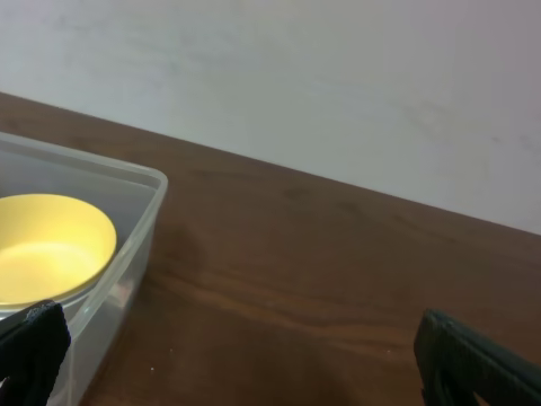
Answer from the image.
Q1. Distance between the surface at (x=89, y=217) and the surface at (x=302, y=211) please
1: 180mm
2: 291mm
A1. 2

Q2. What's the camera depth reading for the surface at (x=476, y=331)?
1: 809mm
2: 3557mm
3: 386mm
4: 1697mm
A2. 3

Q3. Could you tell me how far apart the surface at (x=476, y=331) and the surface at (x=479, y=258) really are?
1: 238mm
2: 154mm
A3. 2

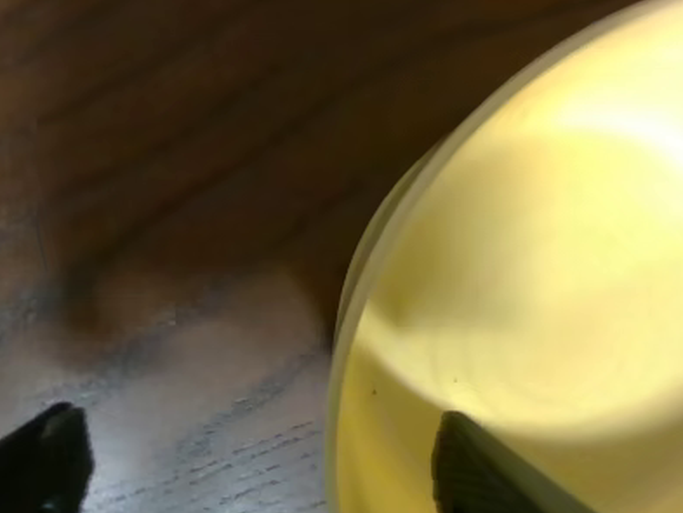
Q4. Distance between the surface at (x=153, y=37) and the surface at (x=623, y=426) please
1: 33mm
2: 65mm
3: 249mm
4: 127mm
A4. 4

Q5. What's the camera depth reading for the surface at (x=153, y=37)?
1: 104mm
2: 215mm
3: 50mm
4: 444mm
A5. 1

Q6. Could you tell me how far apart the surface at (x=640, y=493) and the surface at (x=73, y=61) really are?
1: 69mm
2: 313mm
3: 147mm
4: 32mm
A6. 3

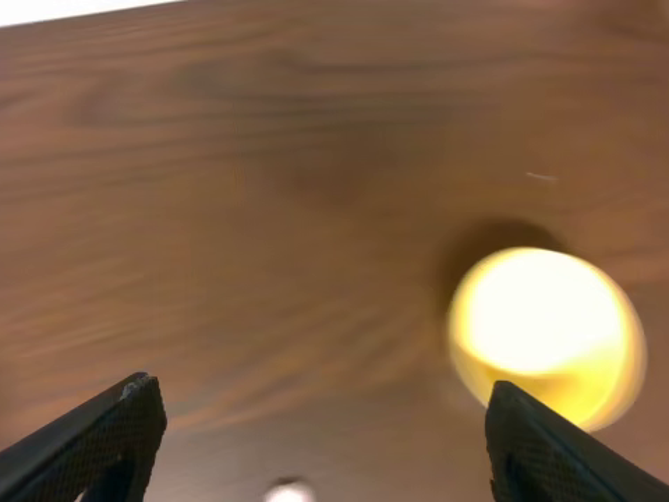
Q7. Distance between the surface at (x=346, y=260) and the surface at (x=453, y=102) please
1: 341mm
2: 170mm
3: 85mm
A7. 2

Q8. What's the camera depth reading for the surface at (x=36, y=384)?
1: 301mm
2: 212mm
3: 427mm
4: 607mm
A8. 1

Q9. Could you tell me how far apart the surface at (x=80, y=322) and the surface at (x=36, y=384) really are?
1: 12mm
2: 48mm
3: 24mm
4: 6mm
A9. 2

